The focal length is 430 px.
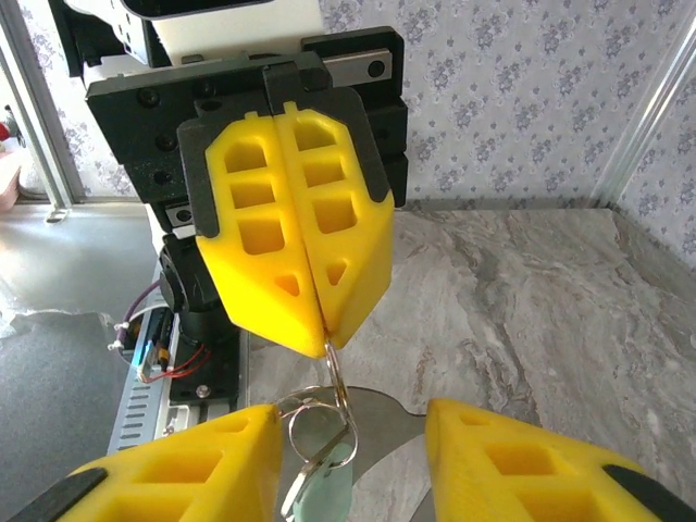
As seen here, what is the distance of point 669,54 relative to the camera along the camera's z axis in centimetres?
71.7

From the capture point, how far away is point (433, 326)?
559 mm

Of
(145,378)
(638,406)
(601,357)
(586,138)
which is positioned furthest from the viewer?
(586,138)

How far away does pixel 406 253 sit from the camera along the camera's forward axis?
675 mm

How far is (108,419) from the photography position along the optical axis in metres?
0.424

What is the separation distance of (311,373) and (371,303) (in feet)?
1.293

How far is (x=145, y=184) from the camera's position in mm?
144

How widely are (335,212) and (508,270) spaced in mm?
611

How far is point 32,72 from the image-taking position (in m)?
0.580

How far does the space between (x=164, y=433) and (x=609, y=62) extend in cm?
85.6

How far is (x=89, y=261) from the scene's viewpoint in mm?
591

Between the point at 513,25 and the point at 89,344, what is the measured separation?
2.416ft

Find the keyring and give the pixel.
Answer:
(339, 383)

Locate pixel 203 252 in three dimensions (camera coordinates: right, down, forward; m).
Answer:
(-0.035, -0.002, 0.102)

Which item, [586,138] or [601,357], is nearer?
[601,357]

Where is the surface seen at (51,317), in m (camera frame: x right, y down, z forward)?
(-0.363, 0.068, 0.512)

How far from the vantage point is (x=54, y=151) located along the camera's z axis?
0.640 m

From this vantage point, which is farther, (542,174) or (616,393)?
(542,174)

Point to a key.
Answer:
[330, 495]
